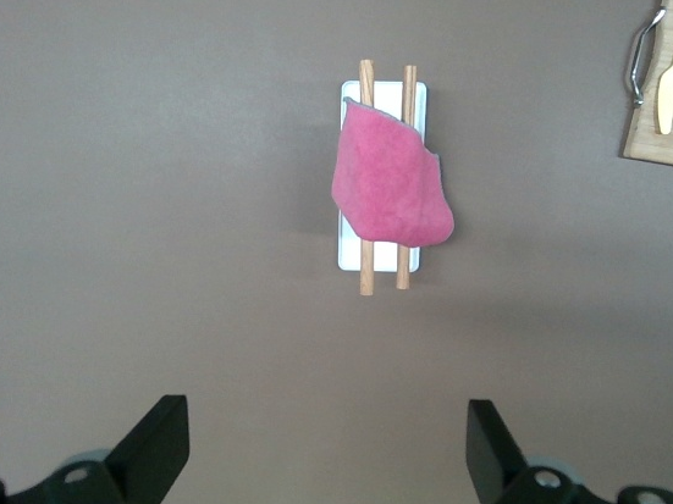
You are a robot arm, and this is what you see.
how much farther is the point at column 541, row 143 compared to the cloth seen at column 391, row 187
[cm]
Approx. 10.7 cm
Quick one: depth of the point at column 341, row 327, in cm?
Approx. 65.2 cm
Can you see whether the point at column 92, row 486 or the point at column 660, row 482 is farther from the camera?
The point at column 660, row 482
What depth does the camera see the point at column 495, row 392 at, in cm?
Approx. 65.0 cm
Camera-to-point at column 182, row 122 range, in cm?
Approx. 62.2 cm
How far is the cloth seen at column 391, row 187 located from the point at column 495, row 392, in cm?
Approx. 35.2 cm
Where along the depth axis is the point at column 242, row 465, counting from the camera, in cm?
Approx. 69.9 cm
